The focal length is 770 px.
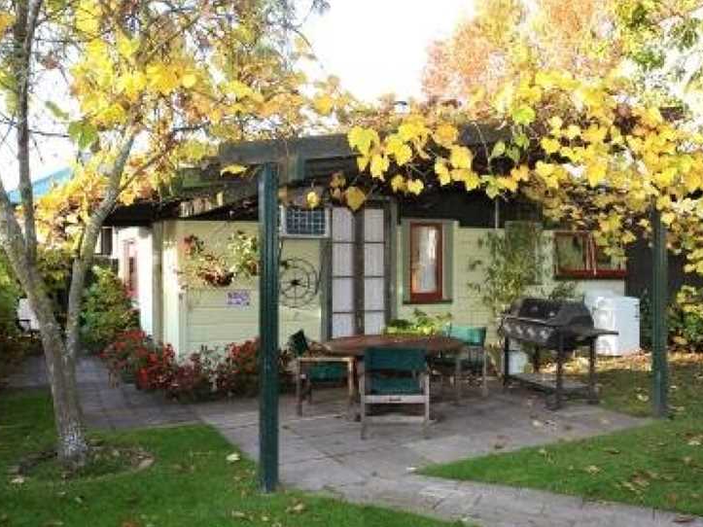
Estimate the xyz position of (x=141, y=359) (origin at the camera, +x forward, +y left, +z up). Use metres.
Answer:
(9.91, 2.69, -1.23)

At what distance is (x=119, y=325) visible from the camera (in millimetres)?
13464

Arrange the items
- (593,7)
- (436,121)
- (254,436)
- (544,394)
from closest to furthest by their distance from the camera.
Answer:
(436,121)
(254,436)
(544,394)
(593,7)

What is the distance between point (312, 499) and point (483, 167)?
464cm

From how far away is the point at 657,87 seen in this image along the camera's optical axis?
13329 mm

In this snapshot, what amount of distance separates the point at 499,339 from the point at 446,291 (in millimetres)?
1073

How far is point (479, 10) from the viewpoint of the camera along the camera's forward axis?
25404 mm

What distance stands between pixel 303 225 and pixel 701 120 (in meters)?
6.49

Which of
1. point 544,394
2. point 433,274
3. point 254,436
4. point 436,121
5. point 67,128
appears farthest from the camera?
point 433,274

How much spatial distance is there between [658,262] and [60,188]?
682 cm

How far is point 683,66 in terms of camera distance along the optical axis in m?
12.4

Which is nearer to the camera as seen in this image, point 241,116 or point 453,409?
point 241,116

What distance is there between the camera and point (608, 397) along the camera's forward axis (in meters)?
9.28

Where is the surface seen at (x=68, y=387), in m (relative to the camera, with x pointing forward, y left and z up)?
(6.46, 2.37, -1.04)

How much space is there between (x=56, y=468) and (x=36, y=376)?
5707 millimetres

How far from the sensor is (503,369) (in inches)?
413

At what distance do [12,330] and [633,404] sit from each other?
850 cm

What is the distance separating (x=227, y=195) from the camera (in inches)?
298

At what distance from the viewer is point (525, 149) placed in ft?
22.0

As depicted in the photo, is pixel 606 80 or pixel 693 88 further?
pixel 693 88

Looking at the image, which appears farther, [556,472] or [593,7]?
[593,7]

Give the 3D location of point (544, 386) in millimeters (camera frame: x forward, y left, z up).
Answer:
(8999, -2238, -1430)

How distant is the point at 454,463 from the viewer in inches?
255
